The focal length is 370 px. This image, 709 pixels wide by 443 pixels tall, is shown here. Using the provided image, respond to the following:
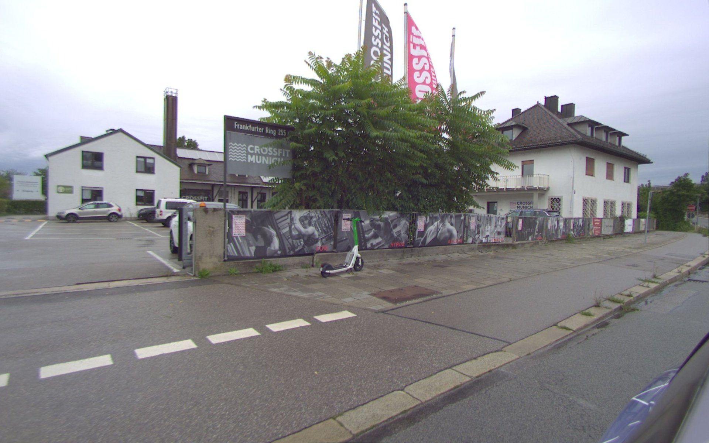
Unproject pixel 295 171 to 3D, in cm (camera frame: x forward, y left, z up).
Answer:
(818, 122, 98)

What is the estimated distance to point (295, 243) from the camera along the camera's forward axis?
8.01m

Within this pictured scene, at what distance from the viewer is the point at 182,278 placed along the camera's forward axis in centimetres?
649

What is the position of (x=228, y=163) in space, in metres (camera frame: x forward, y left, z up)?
(7.37, 2.43, 1.04)

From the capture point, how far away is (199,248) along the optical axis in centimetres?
676

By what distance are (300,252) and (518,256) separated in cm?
698

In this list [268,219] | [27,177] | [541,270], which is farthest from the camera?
[27,177]

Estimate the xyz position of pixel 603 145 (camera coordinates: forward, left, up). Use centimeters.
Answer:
(2818, -1949, 532)

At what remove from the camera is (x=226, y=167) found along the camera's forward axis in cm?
726

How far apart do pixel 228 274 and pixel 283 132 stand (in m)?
3.15

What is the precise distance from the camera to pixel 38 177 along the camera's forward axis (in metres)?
49.6

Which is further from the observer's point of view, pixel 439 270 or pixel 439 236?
pixel 439 236

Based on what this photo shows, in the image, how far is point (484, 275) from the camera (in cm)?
808

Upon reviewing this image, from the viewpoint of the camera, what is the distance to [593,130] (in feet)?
97.9

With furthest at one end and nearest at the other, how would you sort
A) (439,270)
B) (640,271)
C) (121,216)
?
(121,216), (640,271), (439,270)

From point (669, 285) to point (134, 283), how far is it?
11431 millimetres

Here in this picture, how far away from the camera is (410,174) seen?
9702 mm

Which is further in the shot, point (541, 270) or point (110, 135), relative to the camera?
point (110, 135)

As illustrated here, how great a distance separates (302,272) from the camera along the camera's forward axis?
7544 mm

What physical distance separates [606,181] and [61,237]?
120 ft

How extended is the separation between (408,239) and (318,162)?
4.10 metres

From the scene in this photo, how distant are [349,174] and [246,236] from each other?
3162 mm

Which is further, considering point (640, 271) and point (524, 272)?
point (640, 271)
